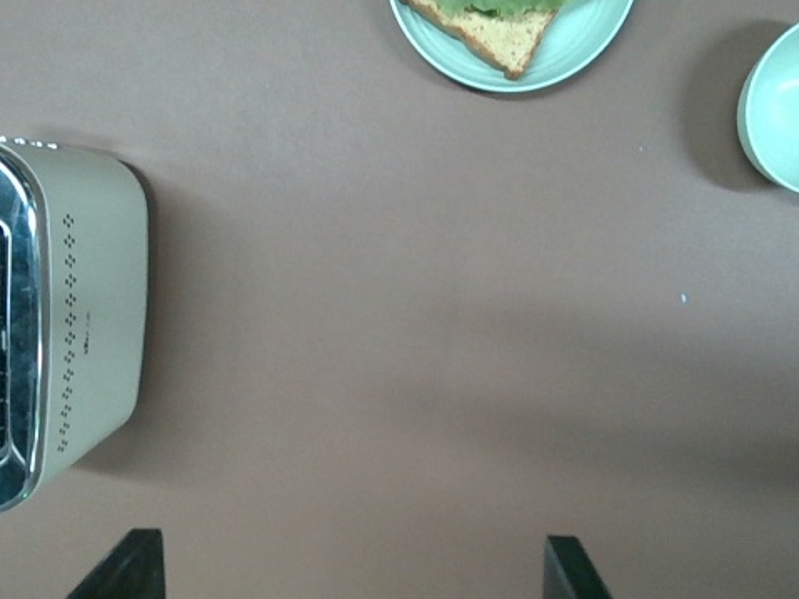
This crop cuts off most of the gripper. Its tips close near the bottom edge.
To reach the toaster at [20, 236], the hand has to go left.
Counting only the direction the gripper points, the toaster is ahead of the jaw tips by 23.9 cm.
